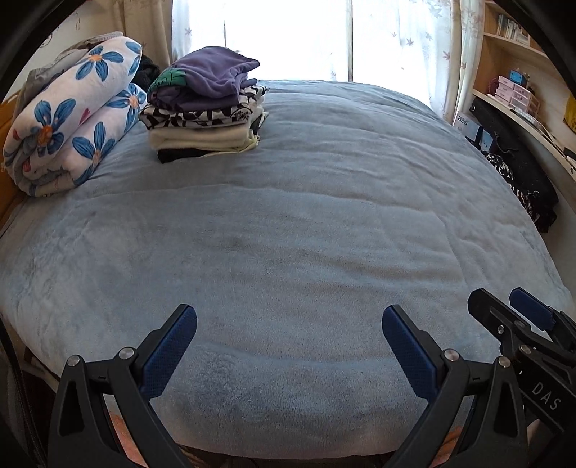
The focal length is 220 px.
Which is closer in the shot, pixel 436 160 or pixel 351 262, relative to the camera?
pixel 351 262

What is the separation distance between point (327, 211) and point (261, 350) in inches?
9.05

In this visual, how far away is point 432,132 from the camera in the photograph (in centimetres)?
63.4

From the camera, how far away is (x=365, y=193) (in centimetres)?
37.5

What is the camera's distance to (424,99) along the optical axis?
0.972 metres

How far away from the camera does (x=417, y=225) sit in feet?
1.068

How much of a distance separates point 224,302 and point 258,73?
1.429 m

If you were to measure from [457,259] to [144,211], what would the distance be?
1.781 ft

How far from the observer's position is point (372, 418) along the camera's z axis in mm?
145

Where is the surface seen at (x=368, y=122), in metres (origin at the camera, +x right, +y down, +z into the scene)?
(0.265, -0.393, 0.606)

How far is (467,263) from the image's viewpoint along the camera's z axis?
264 millimetres

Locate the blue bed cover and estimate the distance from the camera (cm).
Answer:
(288, 223), 31.8 cm

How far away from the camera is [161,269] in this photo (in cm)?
26.6

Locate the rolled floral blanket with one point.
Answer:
(72,119)

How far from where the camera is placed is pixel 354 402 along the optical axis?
155 millimetres

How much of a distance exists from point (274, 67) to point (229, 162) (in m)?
1.106

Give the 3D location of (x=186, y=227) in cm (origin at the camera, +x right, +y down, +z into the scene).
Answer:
(-15.3, -2.5, 31.4)

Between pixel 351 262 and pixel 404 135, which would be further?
pixel 404 135

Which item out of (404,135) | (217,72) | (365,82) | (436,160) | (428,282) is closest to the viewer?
(428,282)
